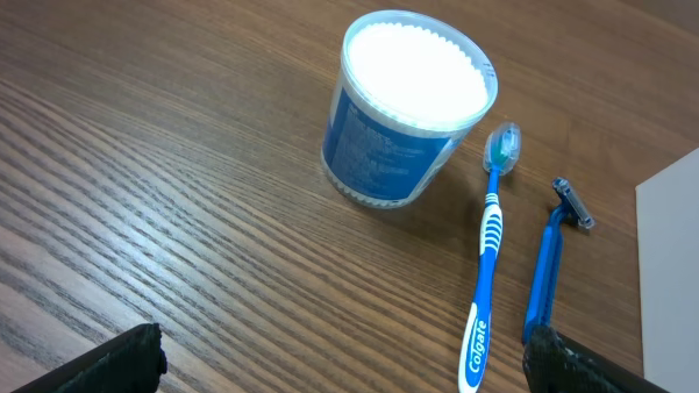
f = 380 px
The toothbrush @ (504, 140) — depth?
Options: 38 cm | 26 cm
26 cm
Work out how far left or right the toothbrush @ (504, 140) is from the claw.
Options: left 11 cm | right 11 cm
right 11 cm
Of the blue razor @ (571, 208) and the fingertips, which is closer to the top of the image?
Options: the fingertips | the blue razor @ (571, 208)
the blue razor @ (571, 208)
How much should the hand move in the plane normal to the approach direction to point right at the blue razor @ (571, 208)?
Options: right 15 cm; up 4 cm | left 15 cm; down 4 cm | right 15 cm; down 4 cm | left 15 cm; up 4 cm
right 15 cm; down 4 cm
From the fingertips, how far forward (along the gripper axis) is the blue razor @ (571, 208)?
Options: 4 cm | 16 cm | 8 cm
16 cm
